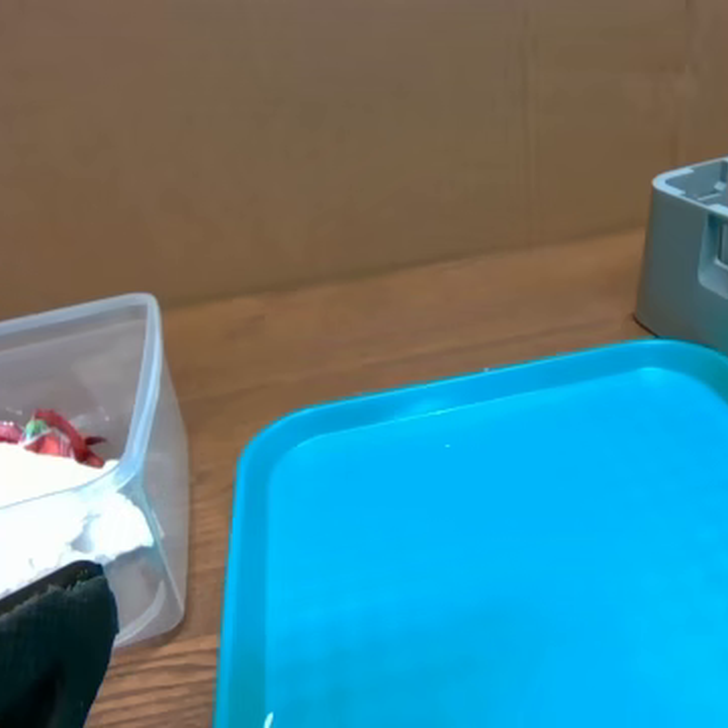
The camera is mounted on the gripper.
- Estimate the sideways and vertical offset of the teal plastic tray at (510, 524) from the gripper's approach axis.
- Move the gripper 4.1 centimetres right and 14.4 centimetres down.
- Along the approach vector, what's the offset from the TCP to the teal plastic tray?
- Close to 18.9 centimetres.
